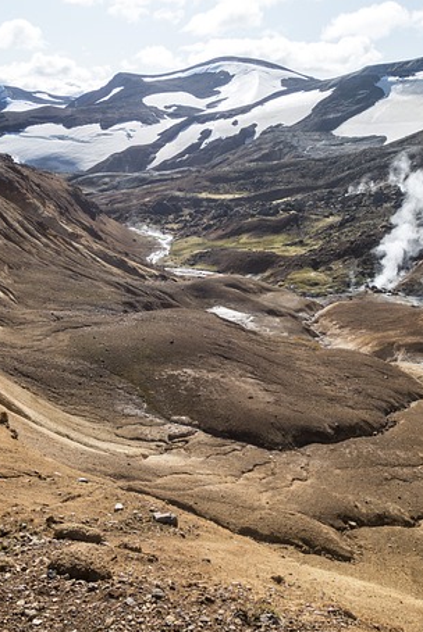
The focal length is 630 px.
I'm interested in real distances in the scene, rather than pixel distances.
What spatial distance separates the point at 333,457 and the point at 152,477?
14719 millimetres

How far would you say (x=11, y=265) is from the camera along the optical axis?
7108 cm

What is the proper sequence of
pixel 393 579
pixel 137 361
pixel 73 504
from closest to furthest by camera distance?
1. pixel 73 504
2. pixel 393 579
3. pixel 137 361

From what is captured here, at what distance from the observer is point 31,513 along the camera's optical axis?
1851 centimetres

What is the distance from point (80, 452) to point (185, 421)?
1207 cm

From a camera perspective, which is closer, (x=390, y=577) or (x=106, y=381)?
(x=390, y=577)

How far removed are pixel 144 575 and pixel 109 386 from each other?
99.5 feet

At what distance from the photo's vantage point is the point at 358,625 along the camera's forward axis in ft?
52.9

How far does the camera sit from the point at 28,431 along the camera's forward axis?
104ft

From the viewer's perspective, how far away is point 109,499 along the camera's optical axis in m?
22.3

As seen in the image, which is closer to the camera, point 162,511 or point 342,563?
point 162,511

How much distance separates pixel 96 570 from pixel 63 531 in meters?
2.36

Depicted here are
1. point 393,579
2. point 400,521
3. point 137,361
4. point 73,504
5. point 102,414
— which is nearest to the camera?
point 73,504

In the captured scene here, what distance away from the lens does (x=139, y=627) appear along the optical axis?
13.1 meters

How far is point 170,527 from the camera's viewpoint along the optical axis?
21.5 metres

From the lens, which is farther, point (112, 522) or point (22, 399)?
point (22, 399)

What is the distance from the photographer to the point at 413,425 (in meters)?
50.0

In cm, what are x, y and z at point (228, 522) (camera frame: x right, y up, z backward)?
(77, -937, -2915)

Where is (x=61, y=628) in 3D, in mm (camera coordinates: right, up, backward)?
(-2920, -6094, -12529)

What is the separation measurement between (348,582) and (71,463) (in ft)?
44.6

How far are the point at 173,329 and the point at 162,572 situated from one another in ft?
135

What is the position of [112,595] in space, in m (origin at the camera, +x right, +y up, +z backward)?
(-2.20, -6.15, -14.16)

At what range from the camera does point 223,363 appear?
175ft
